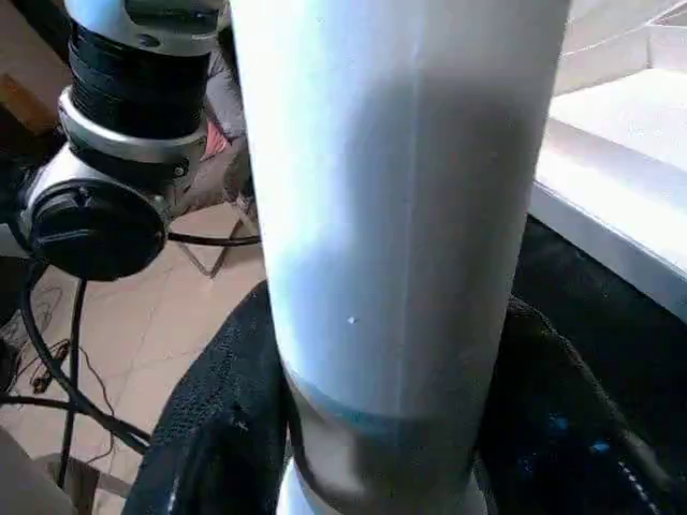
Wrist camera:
| sensor-to-point at (624, 398) distance (centimetres) | 18.0 |
| depth of the point at (214, 123) (centimetres) | 148.7 |
| the point at (670, 443) depth estimate (centimetres) | 16.4 |
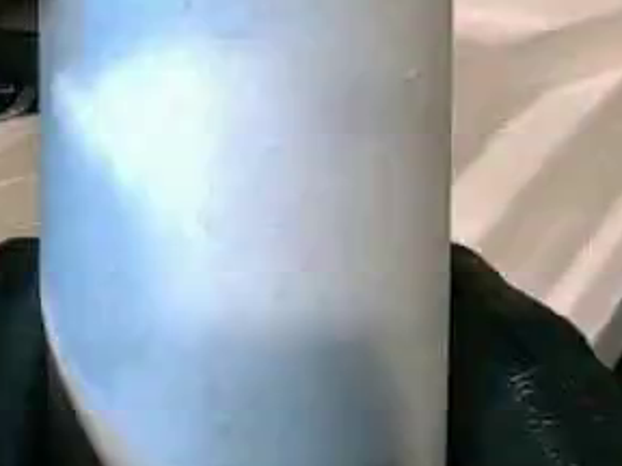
| sensor-to-leg seen at (251, 227) distance (centimetres) | 7.9 |
| depth of the point at (247, 421) (centimetres) | 8.0 |
| the point at (271, 421) depth estimate (centimetres) | 8.0 |
